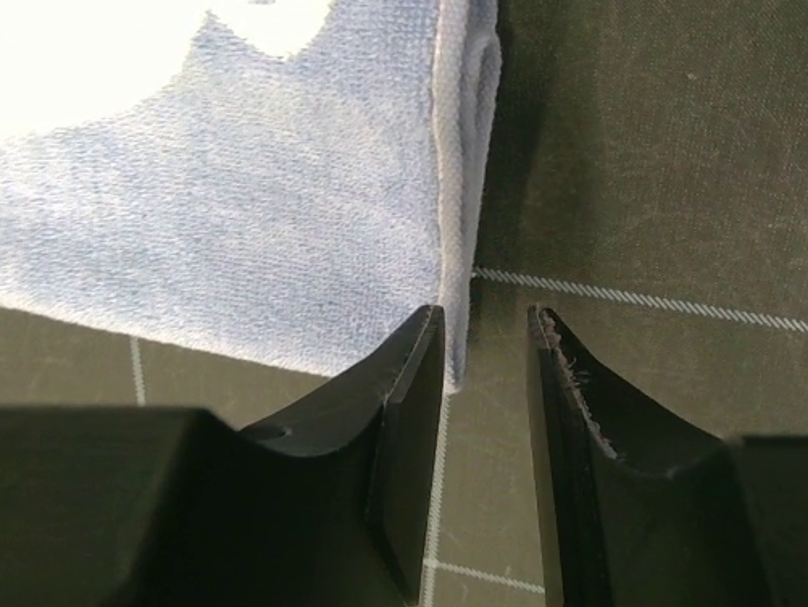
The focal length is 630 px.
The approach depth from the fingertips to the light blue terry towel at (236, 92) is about 4.3 centimeters.
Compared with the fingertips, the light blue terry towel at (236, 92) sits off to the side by 5.9 centimeters left.
